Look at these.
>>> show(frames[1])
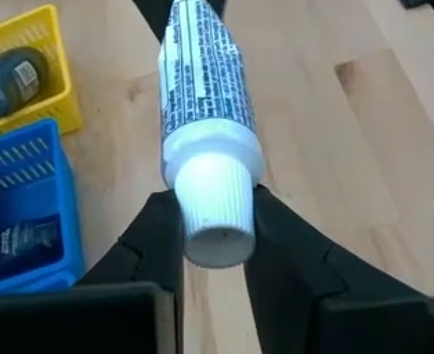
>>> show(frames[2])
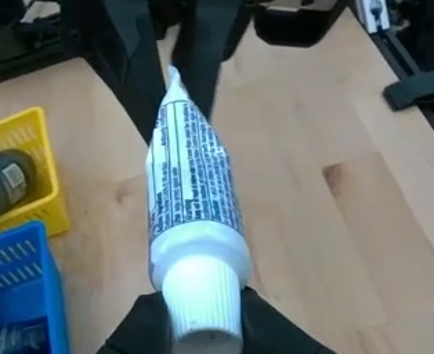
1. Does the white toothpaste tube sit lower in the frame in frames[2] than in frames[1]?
yes
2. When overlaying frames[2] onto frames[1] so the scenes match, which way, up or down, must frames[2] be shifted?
up
